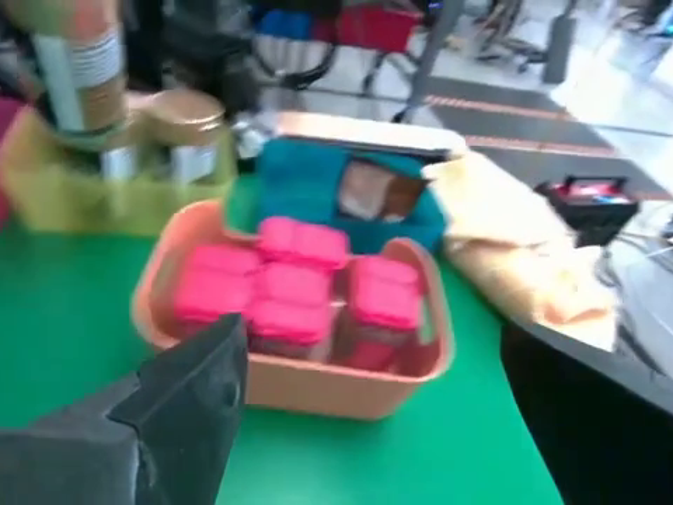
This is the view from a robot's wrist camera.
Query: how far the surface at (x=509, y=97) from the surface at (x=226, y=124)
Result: 375.4 cm.
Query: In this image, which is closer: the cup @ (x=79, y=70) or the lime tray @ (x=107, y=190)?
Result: The cup.
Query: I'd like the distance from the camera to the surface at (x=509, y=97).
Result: 373.1 cm.
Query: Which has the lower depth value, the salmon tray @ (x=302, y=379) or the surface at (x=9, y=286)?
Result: The salmon tray @ (x=302, y=379).
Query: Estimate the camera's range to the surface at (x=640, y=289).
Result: 213.7 cm.
